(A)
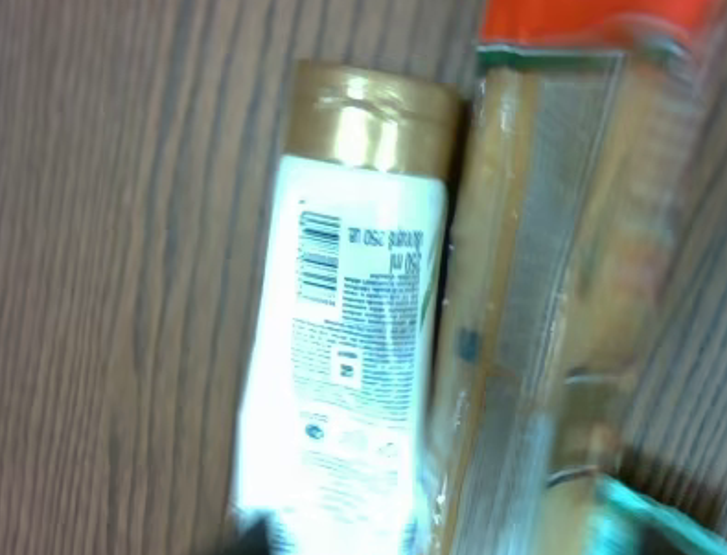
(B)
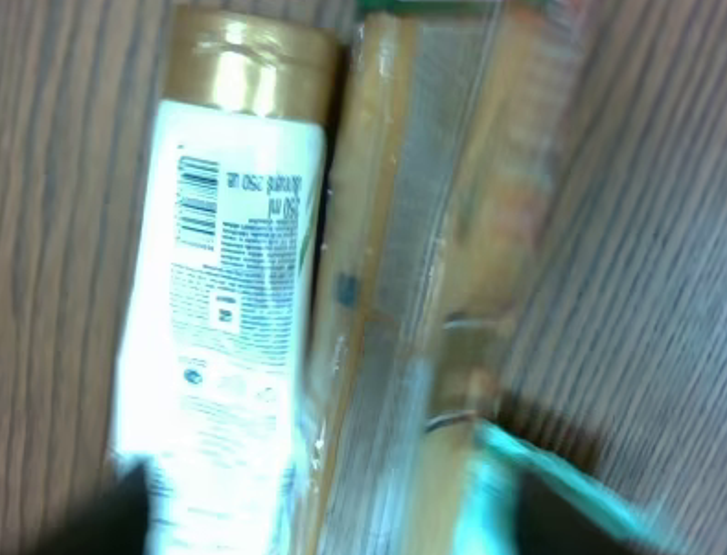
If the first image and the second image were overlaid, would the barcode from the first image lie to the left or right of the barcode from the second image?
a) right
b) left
a)
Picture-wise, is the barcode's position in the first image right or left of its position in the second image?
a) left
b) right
b)
